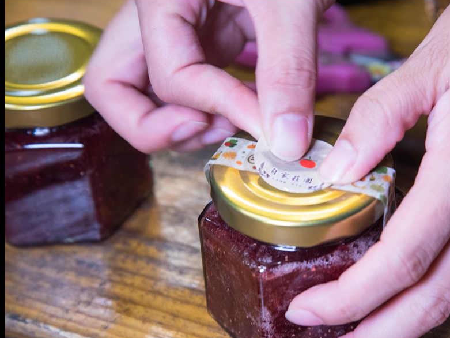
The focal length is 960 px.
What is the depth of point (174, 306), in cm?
35.1
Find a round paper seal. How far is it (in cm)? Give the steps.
Location: (292, 169)
Opposite edges: (256, 166), (318, 169)
Size in the image = sqrt((318 - 256)^2 + (169 - 166)^2) = 62 px
Actual size ≈ 2.0 cm
Distance = focal length * actual size / size in the image = 960 * 2.0 / 62 = 31.0 cm
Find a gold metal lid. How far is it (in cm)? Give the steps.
Location: (292, 208)
Opposite edges: (213, 199), (383, 208)
Size in the image = sqrt((383 - 213)^2 + (208 - 199)^2) = 170 px
Actual size ≈ 5.3 cm
Distance = focal length * actual size / size in the image = 960 * 5.3 / 170 = 29.9 cm
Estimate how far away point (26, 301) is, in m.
0.356
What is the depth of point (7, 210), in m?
0.368
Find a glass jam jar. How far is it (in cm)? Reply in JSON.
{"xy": [279, 255], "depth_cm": 30.2}
